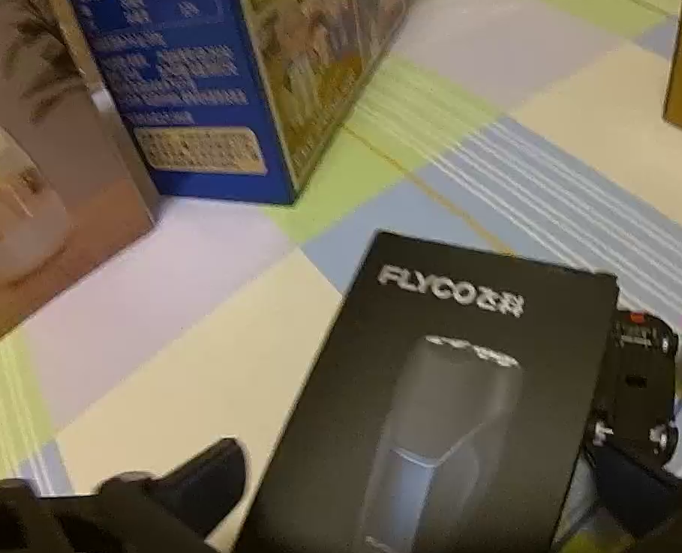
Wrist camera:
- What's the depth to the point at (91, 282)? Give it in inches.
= 10.9
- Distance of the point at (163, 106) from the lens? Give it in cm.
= 25.4
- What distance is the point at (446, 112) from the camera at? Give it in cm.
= 31.5
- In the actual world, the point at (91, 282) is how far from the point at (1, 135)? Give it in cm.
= 9.6
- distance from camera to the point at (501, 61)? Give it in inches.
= 13.5
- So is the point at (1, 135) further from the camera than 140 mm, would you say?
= yep
